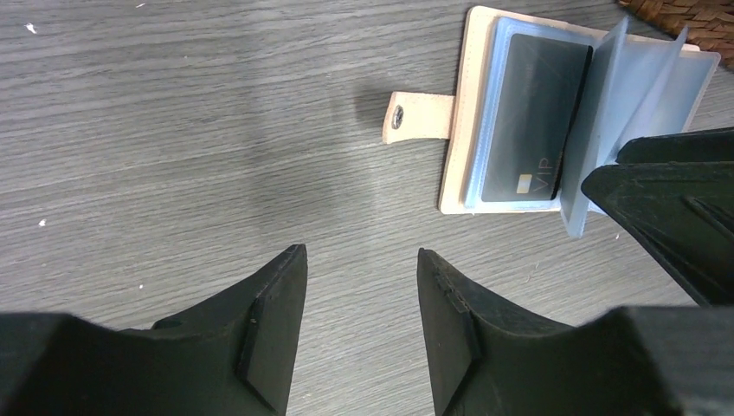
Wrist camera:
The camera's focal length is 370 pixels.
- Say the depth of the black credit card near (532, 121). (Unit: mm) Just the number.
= 197
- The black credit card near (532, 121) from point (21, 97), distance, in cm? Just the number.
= 22.3
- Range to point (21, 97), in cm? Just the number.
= 13.6
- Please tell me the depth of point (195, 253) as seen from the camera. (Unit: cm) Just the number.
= 17.4
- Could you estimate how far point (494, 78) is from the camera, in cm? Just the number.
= 18.4
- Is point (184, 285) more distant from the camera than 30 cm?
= No
